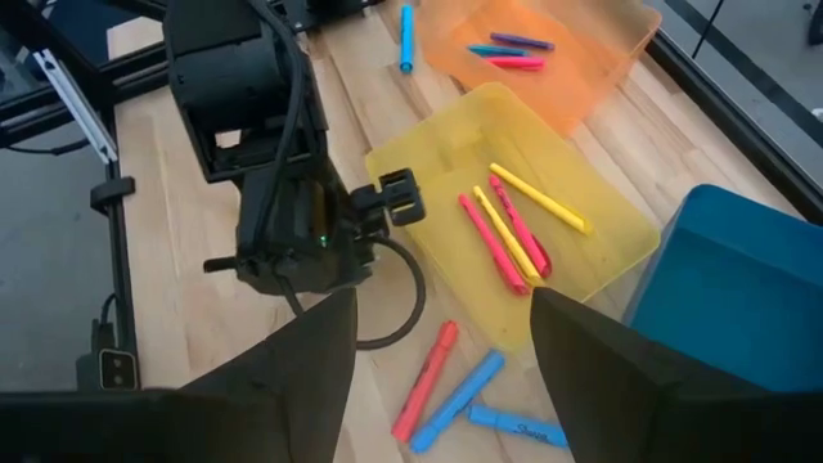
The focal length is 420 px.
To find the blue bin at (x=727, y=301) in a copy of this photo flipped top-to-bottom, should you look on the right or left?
right
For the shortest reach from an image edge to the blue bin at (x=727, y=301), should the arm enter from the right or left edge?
right
